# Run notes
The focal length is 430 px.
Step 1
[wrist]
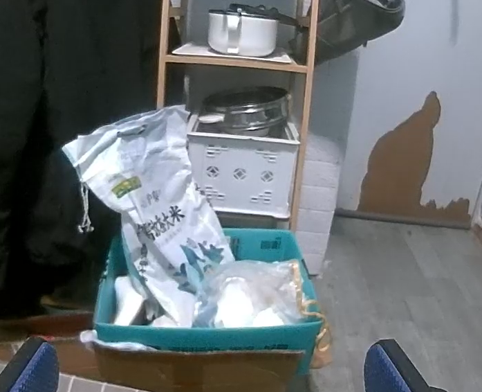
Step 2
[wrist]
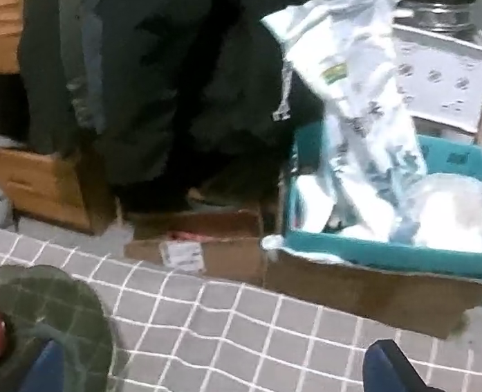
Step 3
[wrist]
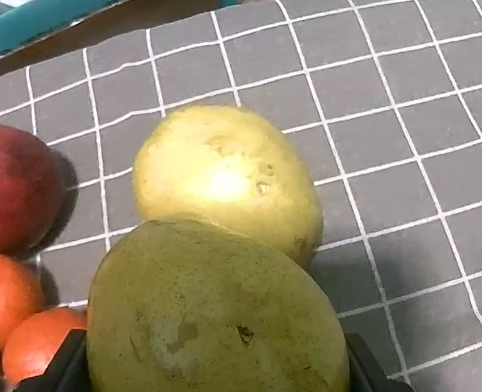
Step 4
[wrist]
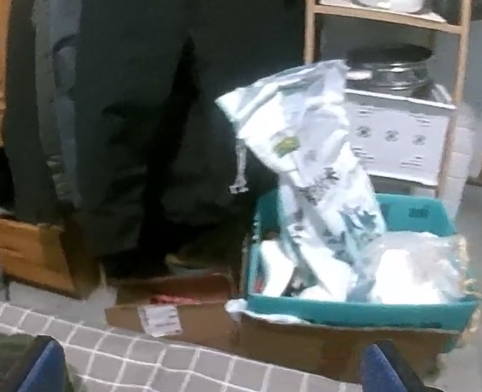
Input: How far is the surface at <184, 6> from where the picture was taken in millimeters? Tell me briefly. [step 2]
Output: Roughly 527 mm.
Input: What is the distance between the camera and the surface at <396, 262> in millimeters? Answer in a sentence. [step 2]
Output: The depth is 542 mm.
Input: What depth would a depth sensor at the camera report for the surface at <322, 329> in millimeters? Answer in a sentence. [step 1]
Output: It's 642 mm away.
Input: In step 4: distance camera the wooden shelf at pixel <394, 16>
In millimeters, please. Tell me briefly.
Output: Estimated at 697 mm.
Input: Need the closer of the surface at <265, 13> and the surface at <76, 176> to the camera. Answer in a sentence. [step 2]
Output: The surface at <265, 13> is closest.
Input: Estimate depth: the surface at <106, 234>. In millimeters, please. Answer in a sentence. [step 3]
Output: I'd say 209 mm.
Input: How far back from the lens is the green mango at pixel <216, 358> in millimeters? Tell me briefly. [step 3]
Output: Close to 78 mm.
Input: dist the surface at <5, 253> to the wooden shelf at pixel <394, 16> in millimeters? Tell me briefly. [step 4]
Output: ~1066 mm
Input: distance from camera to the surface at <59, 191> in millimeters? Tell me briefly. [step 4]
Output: 731 mm from the camera.
